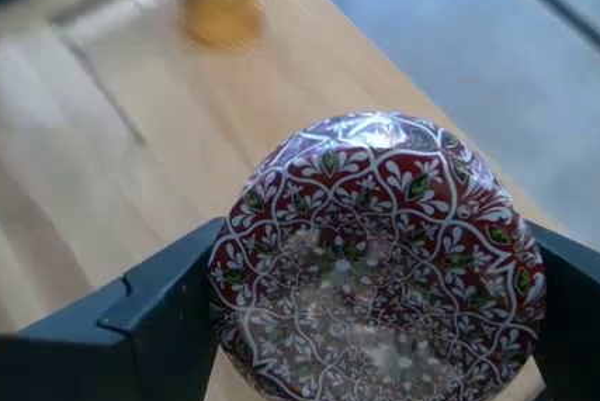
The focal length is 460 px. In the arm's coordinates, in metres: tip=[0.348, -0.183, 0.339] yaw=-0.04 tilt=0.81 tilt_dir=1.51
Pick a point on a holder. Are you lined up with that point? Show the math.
Holder: at (377, 256)
Where the gripper would land if it went straight down: (375, 235)
Error right in the picture ≈ -0.003 m
Error up in the picture ≈ -0.012 m
Picture right, in the arm's axes = (cos(yaw), sin(yaw)) = (cos(-0.04), sin(-0.04)) = (0.999, -0.040)
Picture up, in the arm's axes = (-sin(yaw), cos(yaw)) = (0.040, 0.999)
Move = error right × picture right + error up × picture up = -0.003 × (0.999, -0.040) + (-0.012) × (0.040, 0.999) = (-0.003, -0.012) m
New position = tip + move = (0.348, -0.183) + (-0.003, -0.012) = (0.345, -0.195) m
Distance to move = √((-0.003)² + (-0.012)²) = 0.012 m
Lined up (within 0.02 m)? 0.012 < 0.02, so yes
